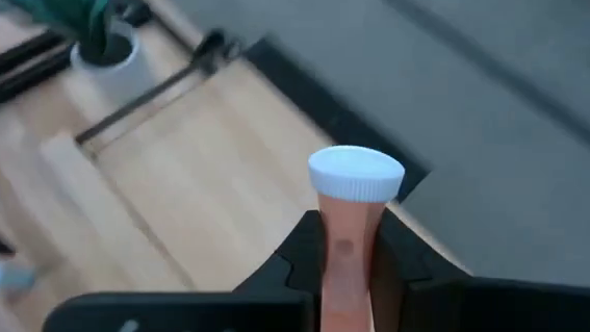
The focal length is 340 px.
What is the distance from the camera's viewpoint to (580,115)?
152.1 cm

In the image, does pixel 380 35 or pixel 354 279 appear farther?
pixel 380 35

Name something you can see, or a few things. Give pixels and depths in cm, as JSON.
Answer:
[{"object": "small medicine bottle", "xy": [344, 237], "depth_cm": 9.2}, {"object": "white cap", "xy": [354, 174], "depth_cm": 9.1}]

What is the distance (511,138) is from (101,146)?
1.614 m

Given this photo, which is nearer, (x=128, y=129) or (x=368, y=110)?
(x=128, y=129)

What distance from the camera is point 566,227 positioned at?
1.302 metres

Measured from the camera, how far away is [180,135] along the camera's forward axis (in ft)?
1.223

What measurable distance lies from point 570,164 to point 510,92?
41.8cm

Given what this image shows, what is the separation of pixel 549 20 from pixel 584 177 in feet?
3.056

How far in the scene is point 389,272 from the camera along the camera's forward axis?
0.071m

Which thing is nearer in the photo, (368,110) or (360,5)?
(368,110)

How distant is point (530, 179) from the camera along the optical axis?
1.388 meters

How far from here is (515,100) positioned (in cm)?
155.5

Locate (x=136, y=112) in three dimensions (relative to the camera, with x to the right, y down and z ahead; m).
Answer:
(-0.166, -0.056, 0.359)

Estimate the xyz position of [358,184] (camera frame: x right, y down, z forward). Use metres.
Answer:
(0.017, 0.005, 0.090)

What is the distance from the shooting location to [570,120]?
1512 mm

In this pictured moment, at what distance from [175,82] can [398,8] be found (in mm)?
1738

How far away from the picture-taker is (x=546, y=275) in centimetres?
121.8
